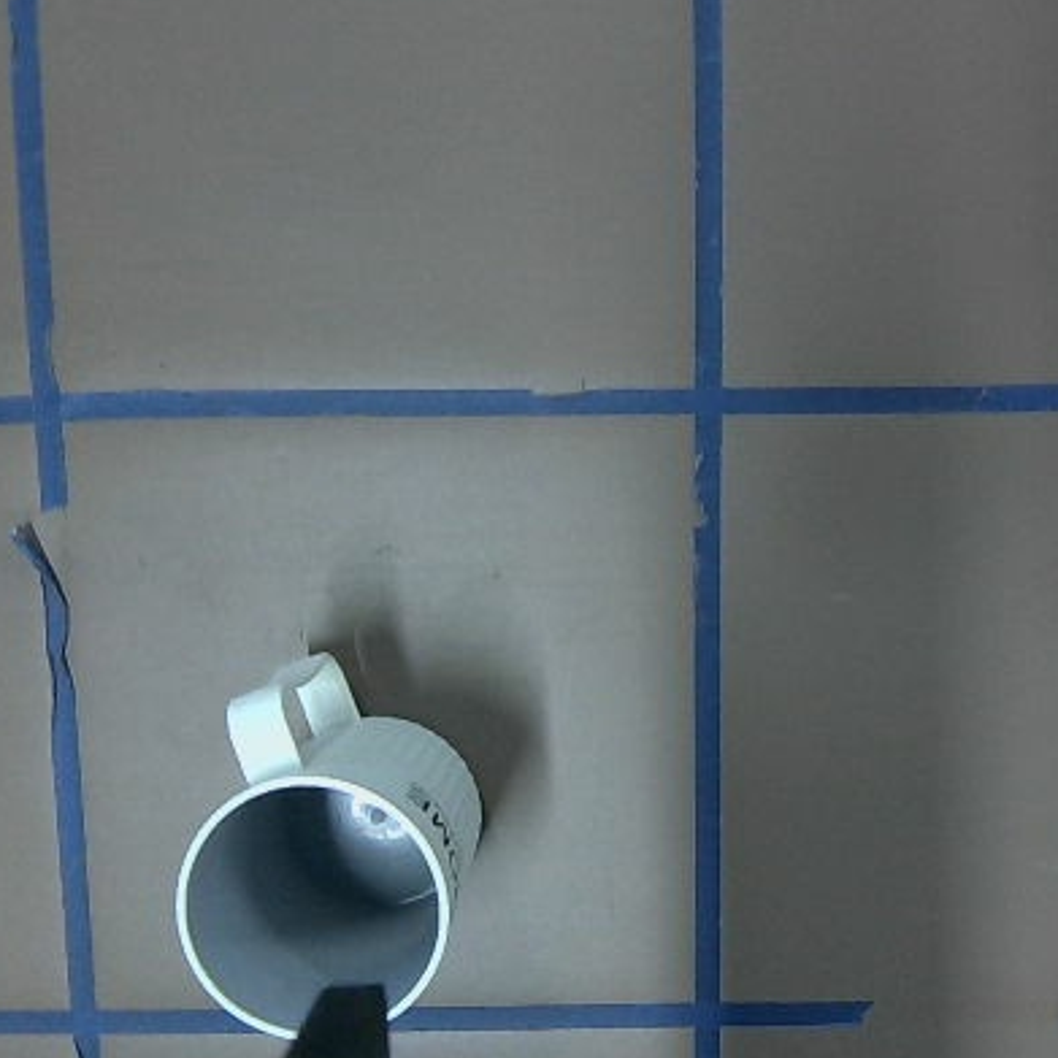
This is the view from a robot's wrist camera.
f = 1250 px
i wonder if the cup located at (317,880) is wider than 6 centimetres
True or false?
true
